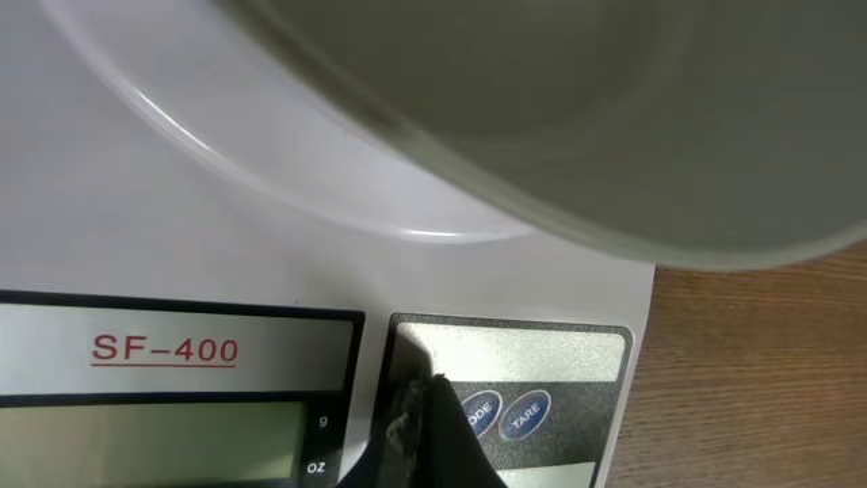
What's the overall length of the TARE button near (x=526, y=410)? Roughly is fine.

16 mm.

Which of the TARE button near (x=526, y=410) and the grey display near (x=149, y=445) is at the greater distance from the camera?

The TARE button.

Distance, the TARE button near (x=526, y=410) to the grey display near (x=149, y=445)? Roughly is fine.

81 mm.

